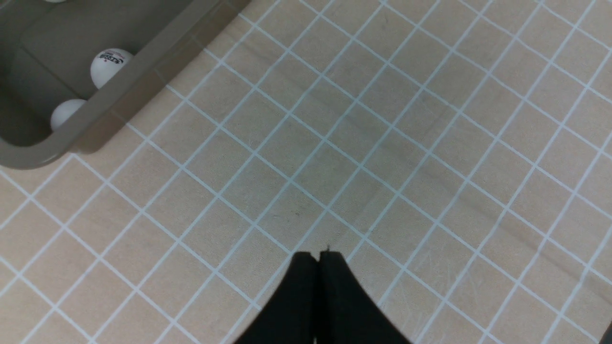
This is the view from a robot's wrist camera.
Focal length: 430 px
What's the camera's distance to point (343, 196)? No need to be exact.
The depth is 36 cm.
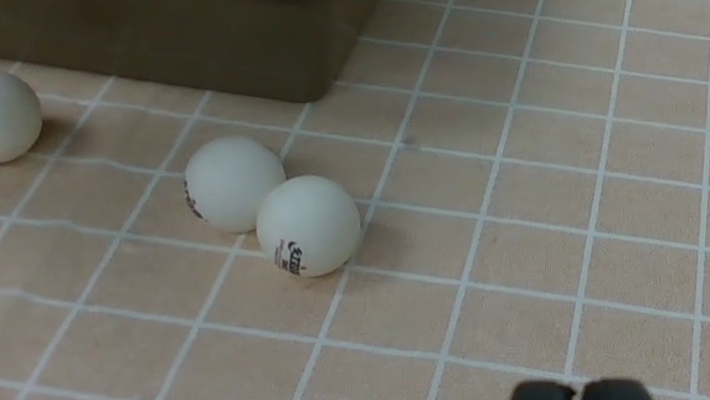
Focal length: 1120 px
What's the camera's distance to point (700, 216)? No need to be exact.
The depth is 48 cm.
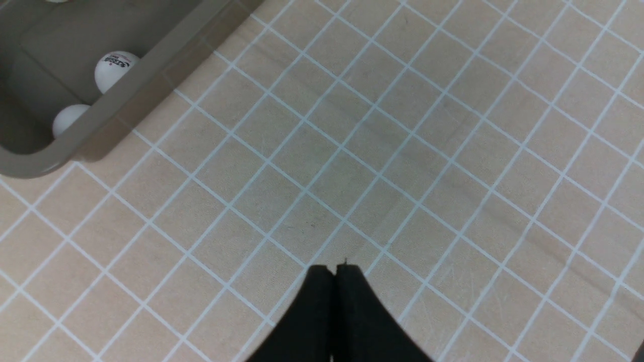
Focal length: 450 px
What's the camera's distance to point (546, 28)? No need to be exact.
The depth is 40 cm.
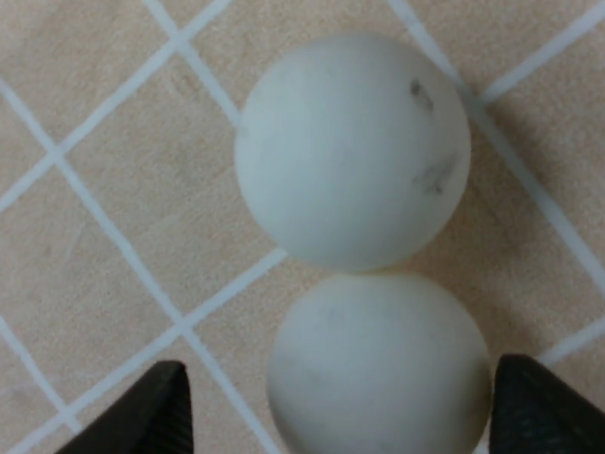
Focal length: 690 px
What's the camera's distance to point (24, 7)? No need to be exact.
The depth is 14 cm.
